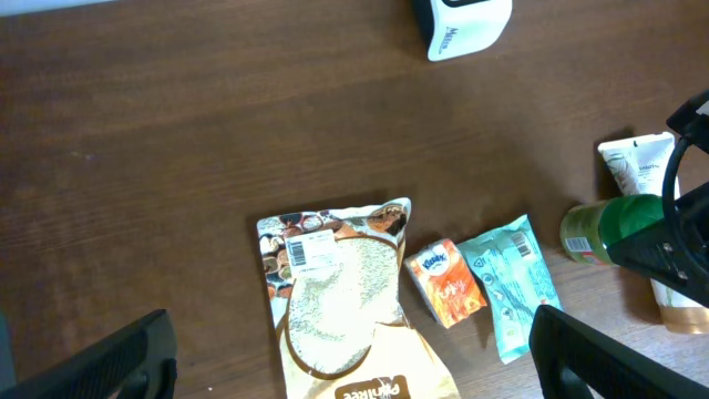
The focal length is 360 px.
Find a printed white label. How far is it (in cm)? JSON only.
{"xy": [311, 248], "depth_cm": 35.7}
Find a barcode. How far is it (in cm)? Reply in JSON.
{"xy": [577, 244], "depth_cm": 36.8}
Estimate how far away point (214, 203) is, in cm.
36.8
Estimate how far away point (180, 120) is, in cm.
37.9
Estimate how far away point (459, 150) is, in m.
0.40
